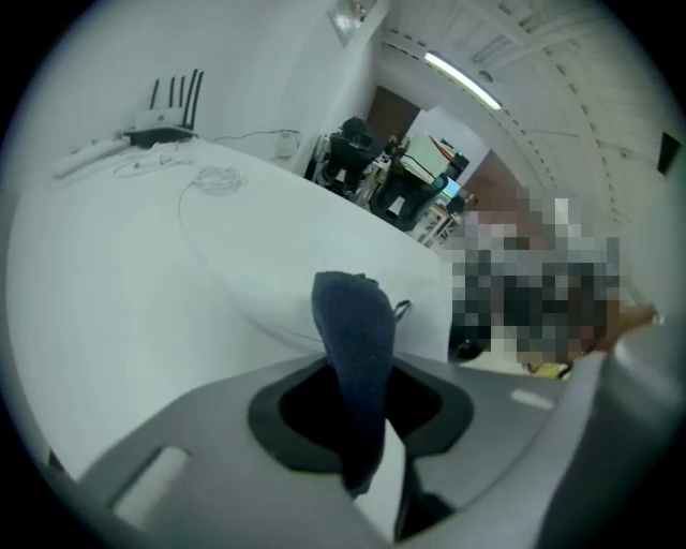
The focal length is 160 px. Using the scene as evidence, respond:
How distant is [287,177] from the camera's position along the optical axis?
35.2cm

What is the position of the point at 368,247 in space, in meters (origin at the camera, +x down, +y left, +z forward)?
(-0.046, -0.035, 0.300)

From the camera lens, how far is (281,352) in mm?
122

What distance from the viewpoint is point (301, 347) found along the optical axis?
0.132m

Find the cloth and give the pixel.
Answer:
(353, 323)

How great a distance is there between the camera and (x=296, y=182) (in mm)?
350

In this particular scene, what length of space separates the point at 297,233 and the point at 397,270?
7.36 inches

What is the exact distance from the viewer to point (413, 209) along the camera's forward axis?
134.7 centimetres

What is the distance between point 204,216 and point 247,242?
0.082 meters

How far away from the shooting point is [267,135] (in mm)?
706

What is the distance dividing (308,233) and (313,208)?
0.087 m

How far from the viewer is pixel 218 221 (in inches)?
6.91

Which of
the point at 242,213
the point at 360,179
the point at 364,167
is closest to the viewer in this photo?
the point at 242,213

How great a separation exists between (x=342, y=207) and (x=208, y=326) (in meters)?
0.341

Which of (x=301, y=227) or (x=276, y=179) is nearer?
(x=301, y=227)

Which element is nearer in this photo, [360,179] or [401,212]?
[401,212]

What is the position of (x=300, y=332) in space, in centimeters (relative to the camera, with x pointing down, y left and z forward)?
(5.7, 4.6, 14.1)

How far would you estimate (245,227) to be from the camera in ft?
0.632
